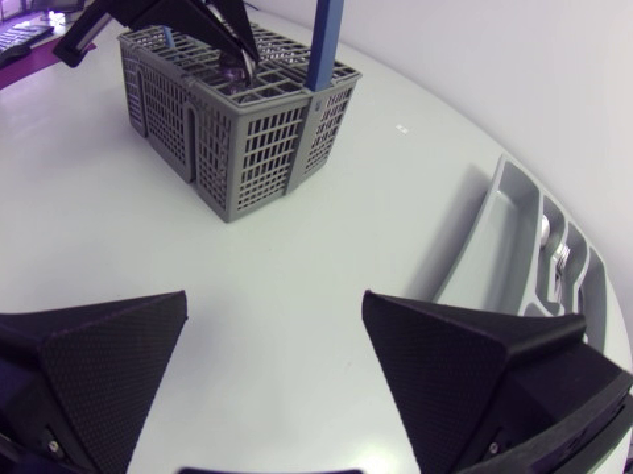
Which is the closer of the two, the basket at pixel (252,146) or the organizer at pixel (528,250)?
the basket
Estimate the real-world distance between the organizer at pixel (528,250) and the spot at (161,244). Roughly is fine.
about 39 cm
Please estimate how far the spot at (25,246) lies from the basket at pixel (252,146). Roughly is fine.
about 23 cm
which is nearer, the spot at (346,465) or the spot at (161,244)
the spot at (346,465)
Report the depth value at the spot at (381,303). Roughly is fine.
about 9 cm
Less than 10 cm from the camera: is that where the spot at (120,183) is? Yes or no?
no
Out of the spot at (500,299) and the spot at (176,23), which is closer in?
the spot at (176,23)
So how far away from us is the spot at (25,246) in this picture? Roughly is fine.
about 18 cm
